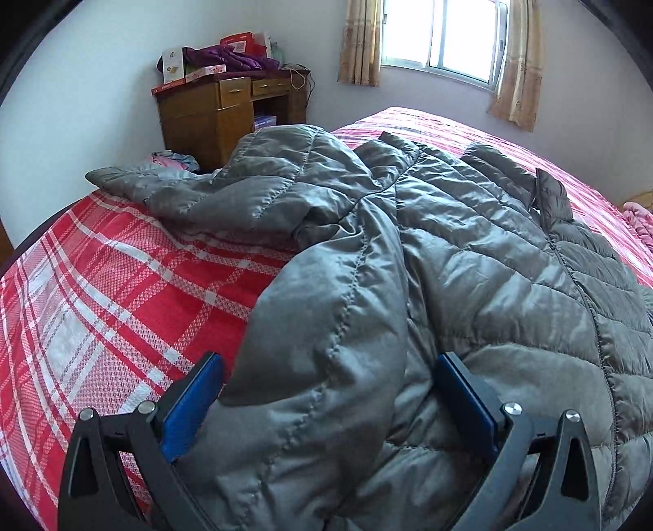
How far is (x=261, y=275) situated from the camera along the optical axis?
151 mm

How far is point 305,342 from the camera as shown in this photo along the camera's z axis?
93mm

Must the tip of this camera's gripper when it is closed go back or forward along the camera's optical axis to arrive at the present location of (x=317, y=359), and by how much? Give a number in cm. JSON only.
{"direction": "back", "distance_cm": 4.1}

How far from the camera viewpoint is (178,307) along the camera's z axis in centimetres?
12.8

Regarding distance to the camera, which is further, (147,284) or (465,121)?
(465,121)

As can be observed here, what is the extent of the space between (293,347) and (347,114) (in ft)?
7.29

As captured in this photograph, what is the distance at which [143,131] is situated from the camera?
3.401ft

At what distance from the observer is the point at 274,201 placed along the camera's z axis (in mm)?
148

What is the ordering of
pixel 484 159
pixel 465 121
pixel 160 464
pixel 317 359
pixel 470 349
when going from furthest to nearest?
pixel 465 121, pixel 484 159, pixel 470 349, pixel 317 359, pixel 160 464

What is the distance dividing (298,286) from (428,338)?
0.223ft

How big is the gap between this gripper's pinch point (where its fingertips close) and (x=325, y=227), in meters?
0.07

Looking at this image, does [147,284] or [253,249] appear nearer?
[147,284]

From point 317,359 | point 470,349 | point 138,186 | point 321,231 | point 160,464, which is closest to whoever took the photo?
point 160,464

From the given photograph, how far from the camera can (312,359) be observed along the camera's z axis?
0.09 m

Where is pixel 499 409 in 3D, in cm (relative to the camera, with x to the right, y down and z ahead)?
(5.9, 4.4, 6.3)

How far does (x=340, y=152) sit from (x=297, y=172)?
43 mm

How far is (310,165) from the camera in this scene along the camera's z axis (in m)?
0.17

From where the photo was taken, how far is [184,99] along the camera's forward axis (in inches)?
38.46

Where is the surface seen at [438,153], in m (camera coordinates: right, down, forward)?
(0.123, -0.141, 0.235)

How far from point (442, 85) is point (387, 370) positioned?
216.2 cm

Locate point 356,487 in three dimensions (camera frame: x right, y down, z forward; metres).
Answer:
(0.011, 0.080, 0.073)

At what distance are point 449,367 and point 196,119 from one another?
1.57 m

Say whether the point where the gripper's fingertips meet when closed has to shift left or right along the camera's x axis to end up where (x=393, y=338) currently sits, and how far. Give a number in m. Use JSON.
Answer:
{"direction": "right", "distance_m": 0.026}

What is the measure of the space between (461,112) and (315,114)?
124.6 centimetres

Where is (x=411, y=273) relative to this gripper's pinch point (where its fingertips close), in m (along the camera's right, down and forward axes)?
(0.045, -0.039, 0.001)

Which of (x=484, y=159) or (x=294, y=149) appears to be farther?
(x=484, y=159)

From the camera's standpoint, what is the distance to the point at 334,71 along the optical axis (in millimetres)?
1541
